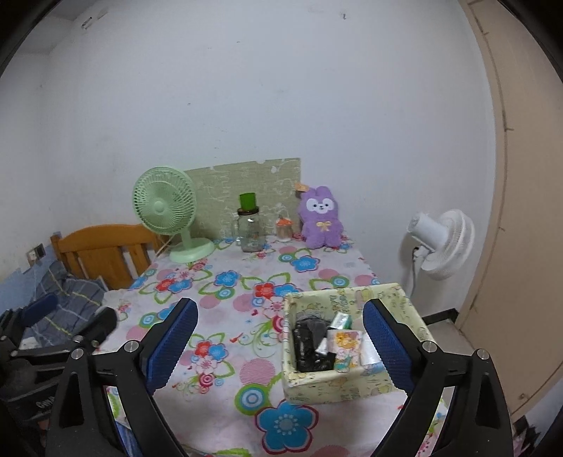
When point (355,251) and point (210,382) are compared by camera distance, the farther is point (355,251).
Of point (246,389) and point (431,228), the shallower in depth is point (246,389).
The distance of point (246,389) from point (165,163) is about 0.78 m.
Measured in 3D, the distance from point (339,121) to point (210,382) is 0.81 m.
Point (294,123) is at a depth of 0.66 m.
